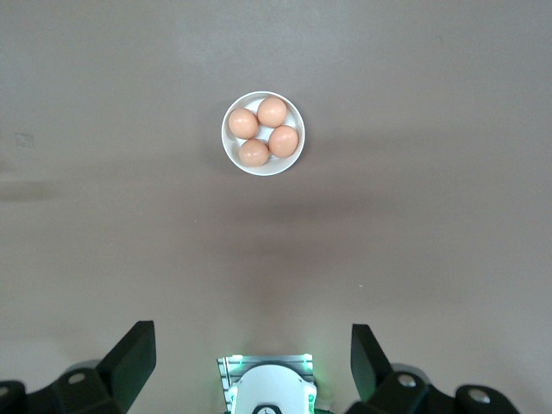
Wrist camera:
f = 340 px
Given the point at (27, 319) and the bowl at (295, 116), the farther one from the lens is the point at (27, 319).
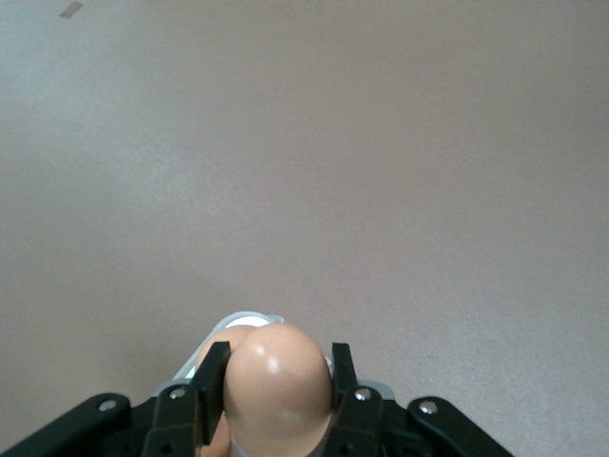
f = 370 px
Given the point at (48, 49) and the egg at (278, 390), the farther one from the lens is the point at (48, 49).
